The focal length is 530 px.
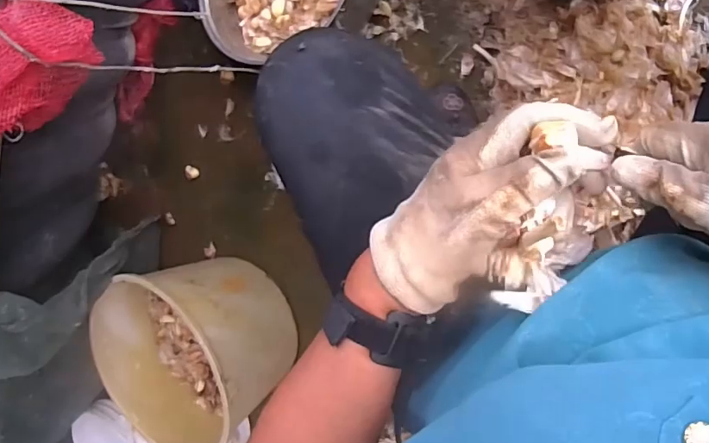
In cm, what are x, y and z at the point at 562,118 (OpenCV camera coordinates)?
(11.3, -5.7, 27.2)

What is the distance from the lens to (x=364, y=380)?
31.2cm

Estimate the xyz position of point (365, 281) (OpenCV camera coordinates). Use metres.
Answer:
(0.006, 0.035, 0.311)

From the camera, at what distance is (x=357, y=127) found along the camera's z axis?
15.31 inches

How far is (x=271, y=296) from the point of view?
0.950 m

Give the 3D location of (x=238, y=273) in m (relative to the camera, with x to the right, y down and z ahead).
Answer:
(-0.217, 0.096, 0.964)

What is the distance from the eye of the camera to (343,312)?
317 millimetres

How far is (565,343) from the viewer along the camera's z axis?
278mm

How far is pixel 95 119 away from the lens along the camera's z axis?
84.4 cm

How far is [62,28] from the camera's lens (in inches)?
16.78

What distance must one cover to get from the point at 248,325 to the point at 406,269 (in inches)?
24.26

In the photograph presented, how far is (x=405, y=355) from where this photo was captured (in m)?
0.323

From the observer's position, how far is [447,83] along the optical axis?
0.773 metres
